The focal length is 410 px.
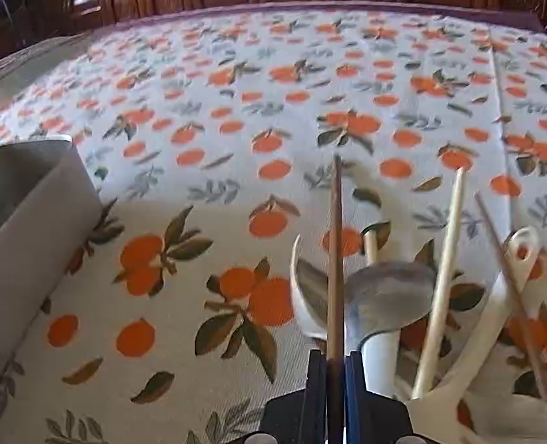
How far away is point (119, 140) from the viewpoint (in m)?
0.34

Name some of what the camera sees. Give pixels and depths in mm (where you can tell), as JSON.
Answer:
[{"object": "steel spoon", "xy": [389, 294], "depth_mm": 162}, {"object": "dark wooden chopstick", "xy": [334, 241]}]

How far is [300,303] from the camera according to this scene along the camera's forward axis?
0.17 metres

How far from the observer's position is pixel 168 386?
162 mm

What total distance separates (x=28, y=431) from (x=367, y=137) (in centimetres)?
27.3

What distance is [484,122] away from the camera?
0.28 metres

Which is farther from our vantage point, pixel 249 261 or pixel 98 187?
pixel 98 187

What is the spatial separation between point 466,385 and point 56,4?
2148mm

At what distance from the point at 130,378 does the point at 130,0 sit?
65.15 inches

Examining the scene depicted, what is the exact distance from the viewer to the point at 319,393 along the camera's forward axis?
0.315ft

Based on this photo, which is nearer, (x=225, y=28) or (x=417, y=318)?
(x=417, y=318)

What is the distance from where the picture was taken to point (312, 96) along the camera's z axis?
341mm

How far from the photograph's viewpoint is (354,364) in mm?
108

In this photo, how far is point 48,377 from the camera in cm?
17.4

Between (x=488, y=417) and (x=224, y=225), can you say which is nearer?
(x=488, y=417)

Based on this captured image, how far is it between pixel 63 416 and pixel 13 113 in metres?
0.52

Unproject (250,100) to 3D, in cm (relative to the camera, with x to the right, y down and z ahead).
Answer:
(-2.3, -10.8, 35.3)

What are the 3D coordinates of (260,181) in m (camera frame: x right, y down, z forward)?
(-0.008, -0.025, 0.257)
